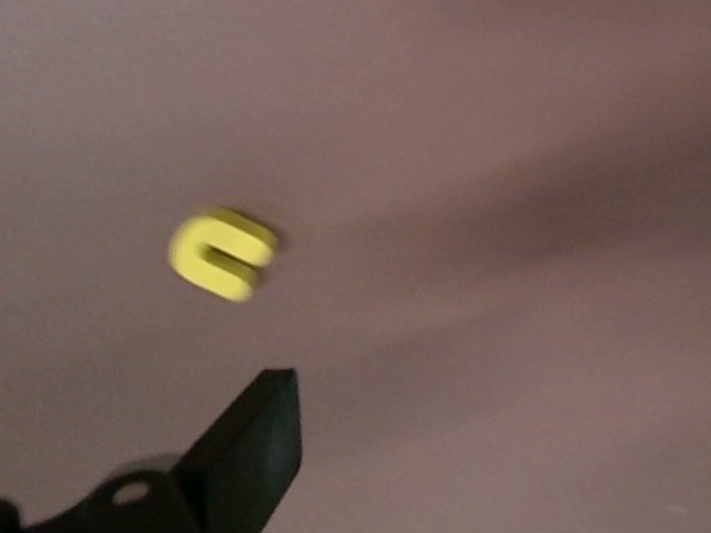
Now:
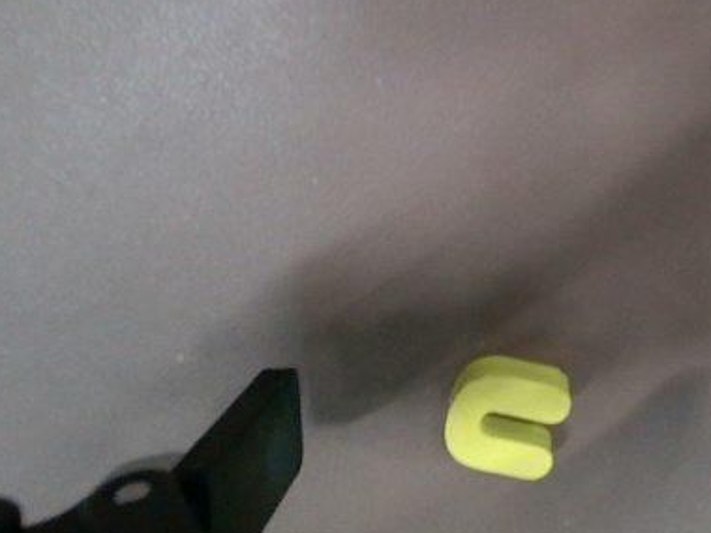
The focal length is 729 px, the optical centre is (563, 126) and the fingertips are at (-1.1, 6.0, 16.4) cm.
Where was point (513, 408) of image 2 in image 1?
[228, 248]
